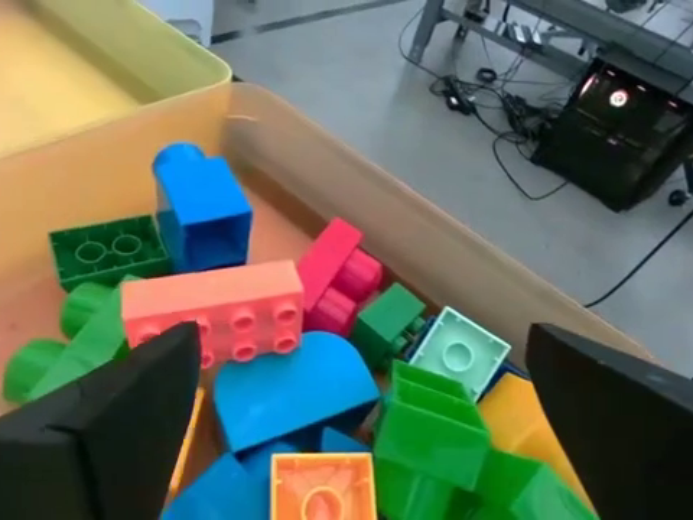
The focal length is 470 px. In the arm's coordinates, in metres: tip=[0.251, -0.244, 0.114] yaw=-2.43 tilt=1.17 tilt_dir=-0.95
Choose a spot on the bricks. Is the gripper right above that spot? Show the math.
Bricks: pixel (227, 312)
Going straight down, the gripper lands at: (321, 450)
Gap right in the picture: about -0.037 m
Gap up in the picture: about 0.043 m
Picture right, in the arm's axes = (cos(yaw), sin(yaw)) = (cos(-2.43), sin(-2.43)) = (-0.757, -0.653)
Picture up, in the arm's axes = (-sin(yaw), cos(yaw)) = (0.653, -0.757)
Move = gap right * picture right + gap up * picture up = -0.037 * (-0.757, -0.653) + 0.043 * (0.653, -0.757) = (0.056, -0.008) m
Goal = tip + move = (0.251, -0.244) + (0.056, -0.008) = (0.307, -0.252) m
Distance to move = sqrt(0.056^2 + (-0.008)^2) = 0.057 m
Lined up (within 0.02 m)? 0.057 >= 0.02, so no
